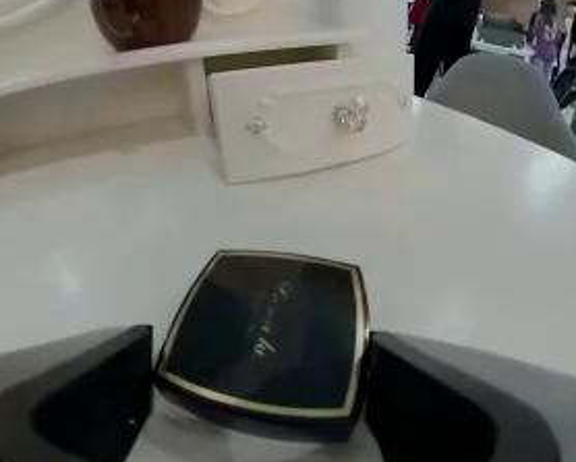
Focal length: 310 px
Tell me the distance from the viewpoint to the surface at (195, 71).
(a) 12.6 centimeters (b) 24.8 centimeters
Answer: b
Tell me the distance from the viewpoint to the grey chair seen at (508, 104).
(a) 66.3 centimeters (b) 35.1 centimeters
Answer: a
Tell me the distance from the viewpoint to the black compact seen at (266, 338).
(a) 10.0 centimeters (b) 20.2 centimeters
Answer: a
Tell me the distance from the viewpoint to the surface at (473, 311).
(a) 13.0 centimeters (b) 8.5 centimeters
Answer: a
